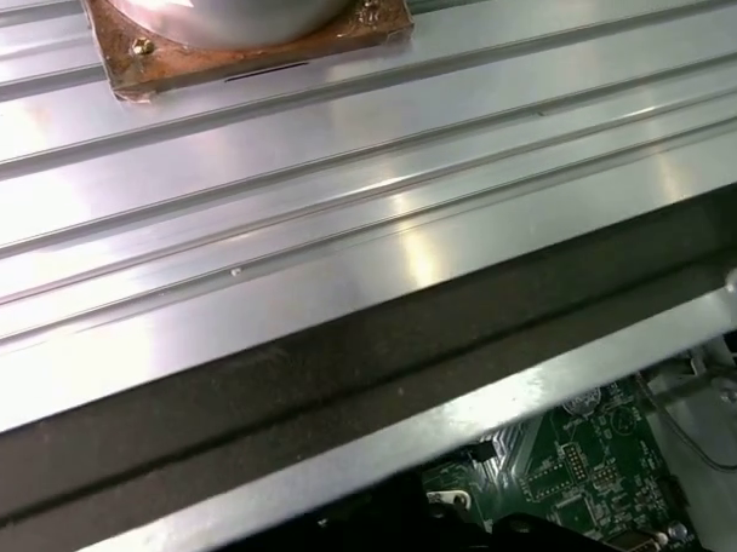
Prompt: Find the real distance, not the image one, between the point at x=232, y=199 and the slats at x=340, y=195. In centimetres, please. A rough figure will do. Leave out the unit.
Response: 5

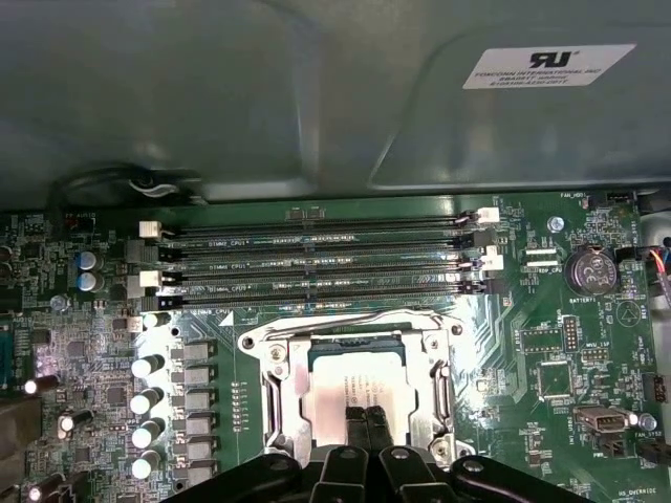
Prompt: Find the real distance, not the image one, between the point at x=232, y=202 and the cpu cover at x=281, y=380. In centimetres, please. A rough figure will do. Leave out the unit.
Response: 8

